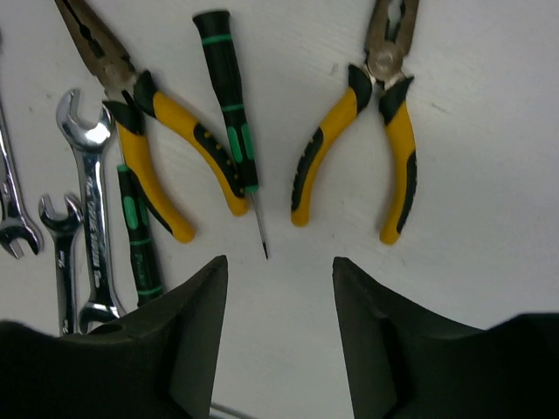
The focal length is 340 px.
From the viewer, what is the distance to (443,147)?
201 millimetres

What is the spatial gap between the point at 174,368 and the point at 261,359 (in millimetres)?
204

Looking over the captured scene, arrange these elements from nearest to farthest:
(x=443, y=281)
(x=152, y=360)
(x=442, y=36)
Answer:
(x=152, y=360)
(x=442, y=36)
(x=443, y=281)

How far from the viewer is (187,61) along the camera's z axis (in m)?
0.193

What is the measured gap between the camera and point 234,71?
0.183m

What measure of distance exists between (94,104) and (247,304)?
163 millimetres

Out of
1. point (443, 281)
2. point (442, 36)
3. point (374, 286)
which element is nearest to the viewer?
point (374, 286)

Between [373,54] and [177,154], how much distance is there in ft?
0.414

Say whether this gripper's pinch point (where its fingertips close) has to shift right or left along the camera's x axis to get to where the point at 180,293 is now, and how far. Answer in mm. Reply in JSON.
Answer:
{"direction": "left", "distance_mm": 28}

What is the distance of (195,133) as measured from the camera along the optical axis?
0.634 feet

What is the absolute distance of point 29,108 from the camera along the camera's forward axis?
0.207m

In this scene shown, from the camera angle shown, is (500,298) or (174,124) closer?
(174,124)

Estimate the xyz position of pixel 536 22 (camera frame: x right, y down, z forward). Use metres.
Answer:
(0.132, -0.099, 0.177)

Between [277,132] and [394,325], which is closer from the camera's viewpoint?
[394,325]

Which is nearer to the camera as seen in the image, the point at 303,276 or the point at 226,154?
the point at 226,154

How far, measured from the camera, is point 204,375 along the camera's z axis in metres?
0.102

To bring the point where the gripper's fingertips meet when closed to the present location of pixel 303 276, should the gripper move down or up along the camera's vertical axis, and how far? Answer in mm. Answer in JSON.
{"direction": "down", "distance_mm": 21}

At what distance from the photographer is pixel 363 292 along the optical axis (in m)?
0.099

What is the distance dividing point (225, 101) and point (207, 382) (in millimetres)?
141

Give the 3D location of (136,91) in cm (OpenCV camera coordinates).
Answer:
(-8.2, -6.7, 18.9)

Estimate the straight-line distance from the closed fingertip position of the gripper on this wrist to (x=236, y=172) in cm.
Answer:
7.8

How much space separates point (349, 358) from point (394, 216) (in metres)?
0.110

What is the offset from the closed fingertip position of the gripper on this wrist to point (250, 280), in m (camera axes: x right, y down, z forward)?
(-0.021, 0.025, 0.090)

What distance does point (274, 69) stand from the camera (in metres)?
0.192

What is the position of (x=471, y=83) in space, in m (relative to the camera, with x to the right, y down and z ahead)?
(0.104, -0.071, 0.189)

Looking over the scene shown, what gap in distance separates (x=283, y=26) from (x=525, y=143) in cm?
15.4

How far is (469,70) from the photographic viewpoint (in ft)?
0.612
